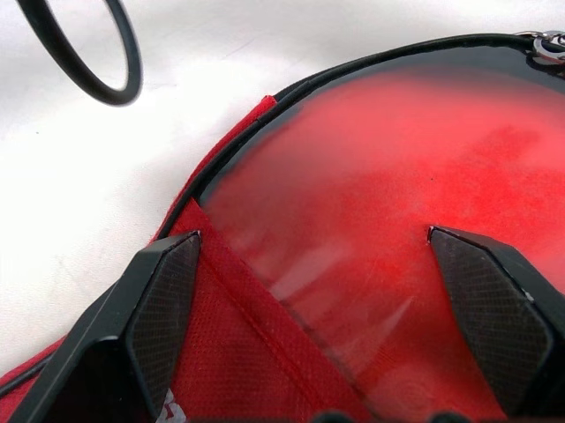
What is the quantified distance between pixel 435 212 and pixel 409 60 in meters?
0.07

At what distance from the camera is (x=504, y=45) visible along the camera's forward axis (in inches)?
5.36

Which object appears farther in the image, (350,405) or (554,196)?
(554,196)

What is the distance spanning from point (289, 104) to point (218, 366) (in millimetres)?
88

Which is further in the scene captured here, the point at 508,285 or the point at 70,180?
the point at 70,180

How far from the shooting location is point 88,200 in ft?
0.44

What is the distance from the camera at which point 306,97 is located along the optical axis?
12.7 cm

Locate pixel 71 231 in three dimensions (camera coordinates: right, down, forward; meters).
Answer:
(-0.075, 0.007, 0.126)

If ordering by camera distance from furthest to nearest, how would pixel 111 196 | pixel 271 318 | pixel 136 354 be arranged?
pixel 111 196
pixel 271 318
pixel 136 354

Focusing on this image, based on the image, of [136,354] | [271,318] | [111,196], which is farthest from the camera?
[111,196]

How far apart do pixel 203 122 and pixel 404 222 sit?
0.10 m

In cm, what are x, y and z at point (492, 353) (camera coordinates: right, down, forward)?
(4.5, 3.0, 7.2)

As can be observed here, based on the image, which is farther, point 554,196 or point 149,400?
point 554,196

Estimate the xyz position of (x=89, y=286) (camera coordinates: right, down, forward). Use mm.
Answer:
(-62, 25, 114)

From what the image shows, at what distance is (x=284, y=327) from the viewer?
9.0 centimetres

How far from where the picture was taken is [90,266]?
118mm

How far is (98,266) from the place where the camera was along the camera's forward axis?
4.63 inches

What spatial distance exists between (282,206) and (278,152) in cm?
2.0

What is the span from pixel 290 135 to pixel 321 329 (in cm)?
6.5

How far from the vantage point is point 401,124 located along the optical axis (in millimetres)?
125

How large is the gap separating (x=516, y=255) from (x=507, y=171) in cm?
5.1

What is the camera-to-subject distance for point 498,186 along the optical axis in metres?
0.11

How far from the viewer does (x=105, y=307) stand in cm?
6.5
